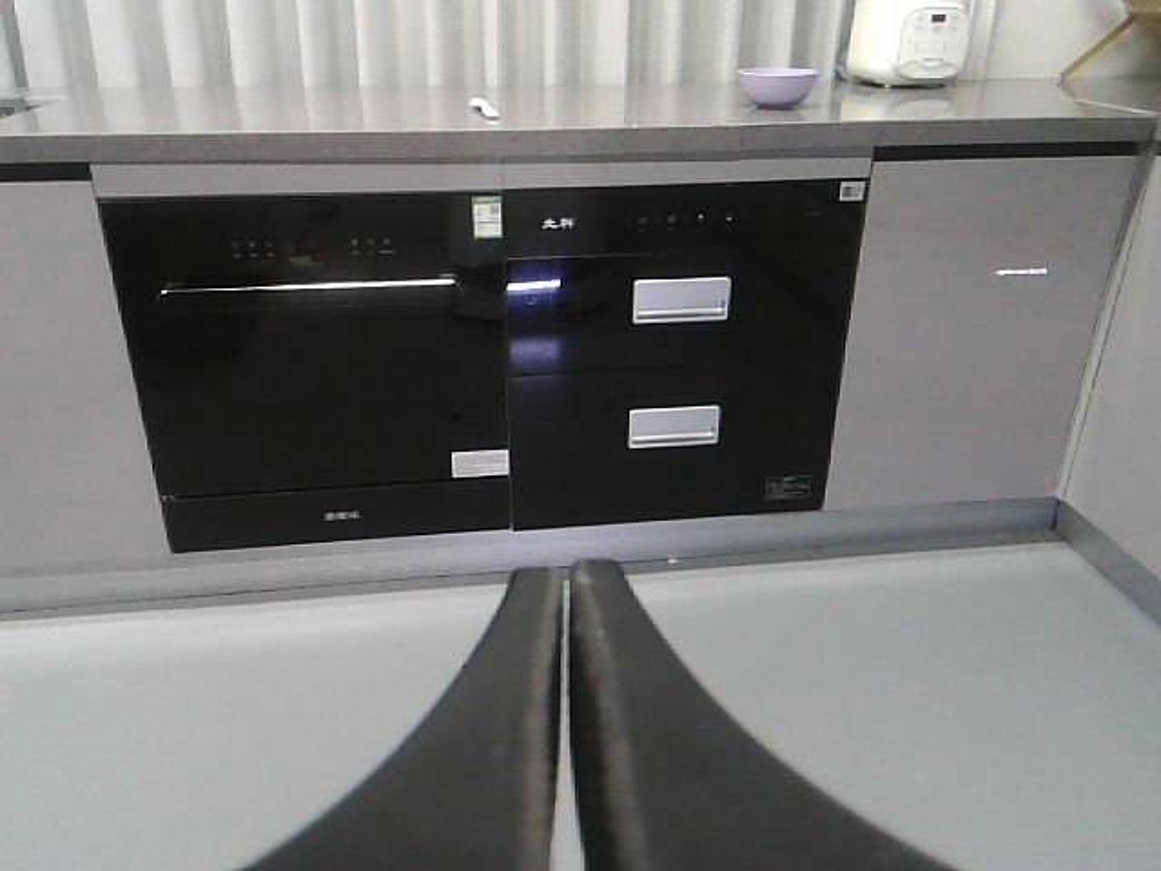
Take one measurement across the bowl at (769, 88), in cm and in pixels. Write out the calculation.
True span ~ 11.0 cm
Edges: (742, 88), (811, 88)
Span in pixels = 811 - 742 = 69 px
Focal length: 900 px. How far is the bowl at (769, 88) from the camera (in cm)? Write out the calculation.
Depth = focal length * true span / span in pixels = 900 * 11.0 / 69 = 143.5 cm
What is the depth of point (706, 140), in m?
1.36
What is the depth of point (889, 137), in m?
1.39
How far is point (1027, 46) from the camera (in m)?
1.98
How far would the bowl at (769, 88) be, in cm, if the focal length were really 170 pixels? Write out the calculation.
Depth = focal length * true span / span in pixels = 170 * 11.0 / 69 = 27.1 cm
